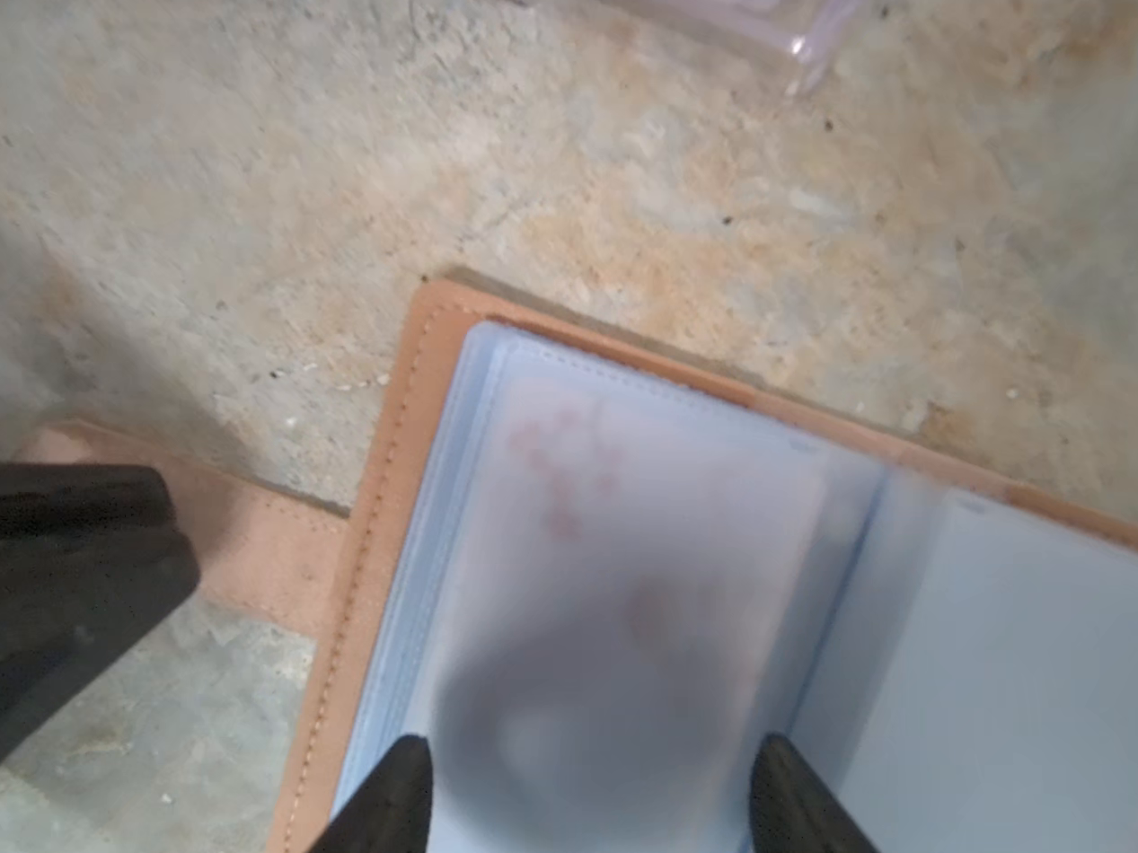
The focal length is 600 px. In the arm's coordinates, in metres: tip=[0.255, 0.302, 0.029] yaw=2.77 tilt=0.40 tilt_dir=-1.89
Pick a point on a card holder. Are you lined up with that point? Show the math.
Card holder: pixel (394, 441)
Going straight down, the gripper lands at: (590, 717)
Error right in the image ≈ -0.035 m
Error up in the image ≈ 0.045 m
Image right, in the arm's axes = (cos(yaw), sin(yaw)) = (cos(2.77), sin(2.77)) = (-0.932, 0.363)
Image up, in the arm's axes = (-sin(yaw), cos(yaw)) = (-0.363, -0.932)
Move = error right * image right + error up * image up = -0.035 * (-0.932, 0.363) + 0.045 * (-0.363, -0.932) = (0.016, -0.055) m
New position = tip + move = (0.255, 0.302) + (0.016, -0.055) = (0.271, 0.247) m
Length of the move = sqrt(0.016^2 + (-0.055)^2) = 0.057 m
Lined up (within 0.02 m)? 0.057 >= 0.02, so no
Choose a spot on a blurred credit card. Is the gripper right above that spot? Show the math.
Blurred credit card: pixel (644, 556)
Going straight down, the gripper lands at: (590, 717)
Error right in the image ≈ 0.010 m
Error up in the image ≈ 0.027 m
Image right, in the arm's axes = (cos(yaw), sin(yaw)) = (cos(2.77), sin(2.77)) = (-0.932, 0.363)
Image up, in the arm's axes = (-sin(yaw), cos(yaw)) = (-0.363, -0.932)
Move = error right * image right + error up * image up = 0.010 * (-0.932, 0.363) + 0.027 * (-0.363, -0.932) = (-0.019, -0.022) m
New position = tip + move = (0.255, 0.302) + (-0.019, -0.022) = (0.236, 0.280) m
Length of the move = sqrt((-0.019)^2 + (-0.022)^2) = 0.029 m
Lined up (within 0.02 m)? 0.029 >= 0.02, so no
